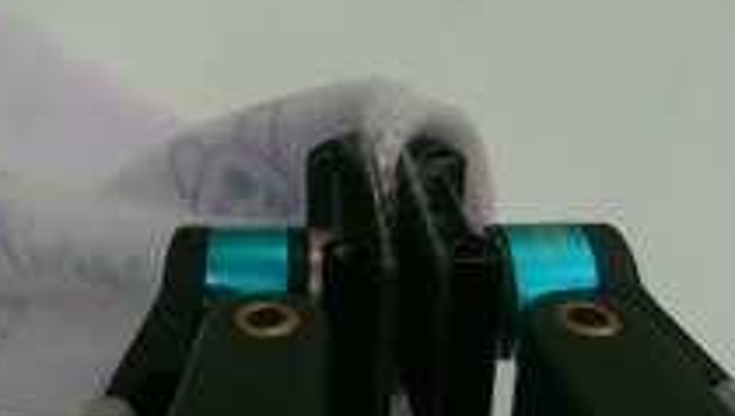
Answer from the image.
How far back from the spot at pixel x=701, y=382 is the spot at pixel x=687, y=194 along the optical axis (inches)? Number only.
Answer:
5.8
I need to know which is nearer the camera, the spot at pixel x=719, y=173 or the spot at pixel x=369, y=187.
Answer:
spot at pixel x=369, y=187
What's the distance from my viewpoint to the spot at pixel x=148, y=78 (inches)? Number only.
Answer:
8.3
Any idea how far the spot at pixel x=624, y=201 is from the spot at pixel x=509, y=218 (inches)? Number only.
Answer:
1.3
